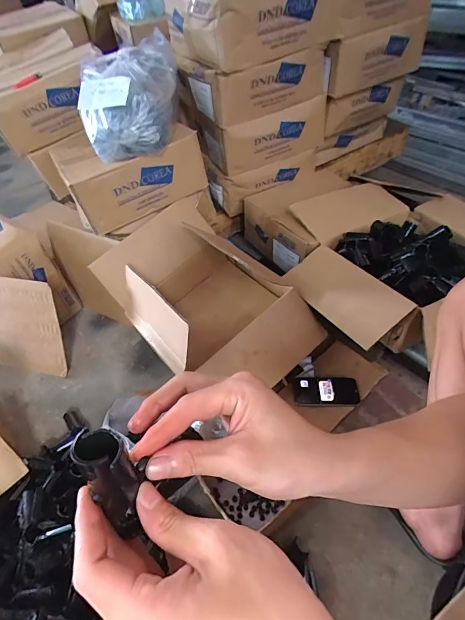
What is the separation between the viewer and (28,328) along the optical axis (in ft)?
2.964

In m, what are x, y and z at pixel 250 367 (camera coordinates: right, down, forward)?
(0.037, 0.121, 0.746)

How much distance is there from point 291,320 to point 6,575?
26.59 inches

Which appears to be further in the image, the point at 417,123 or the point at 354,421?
the point at 417,123

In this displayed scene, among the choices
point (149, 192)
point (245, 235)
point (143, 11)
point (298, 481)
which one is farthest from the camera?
point (143, 11)

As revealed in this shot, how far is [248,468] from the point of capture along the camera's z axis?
22.5 centimetres

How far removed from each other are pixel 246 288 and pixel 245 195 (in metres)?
0.299

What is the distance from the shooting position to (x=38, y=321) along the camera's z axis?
2.904 feet

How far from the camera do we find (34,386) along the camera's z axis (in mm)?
924

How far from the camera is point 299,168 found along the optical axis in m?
1.068

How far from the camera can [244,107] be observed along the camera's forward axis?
0.926 metres

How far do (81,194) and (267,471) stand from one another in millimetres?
778

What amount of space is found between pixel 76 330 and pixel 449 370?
93.5cm

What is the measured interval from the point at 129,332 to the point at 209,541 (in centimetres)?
89.2

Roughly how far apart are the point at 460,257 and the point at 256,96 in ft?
2.059

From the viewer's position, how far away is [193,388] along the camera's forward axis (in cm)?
26.9

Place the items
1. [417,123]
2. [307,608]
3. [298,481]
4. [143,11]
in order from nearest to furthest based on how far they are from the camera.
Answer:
[307,608]
[298,481]
[143,11]
[417,123]

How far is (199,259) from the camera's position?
3.245 ft

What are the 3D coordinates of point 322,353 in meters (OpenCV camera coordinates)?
(0.227, 0.110, 0.902)

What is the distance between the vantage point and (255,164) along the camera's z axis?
1003 millimetres

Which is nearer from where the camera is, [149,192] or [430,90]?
[149,192]

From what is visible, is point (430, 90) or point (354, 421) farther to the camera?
point (430, 90)

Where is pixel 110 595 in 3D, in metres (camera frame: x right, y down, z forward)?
(-0.060, 0.140, 0.174)
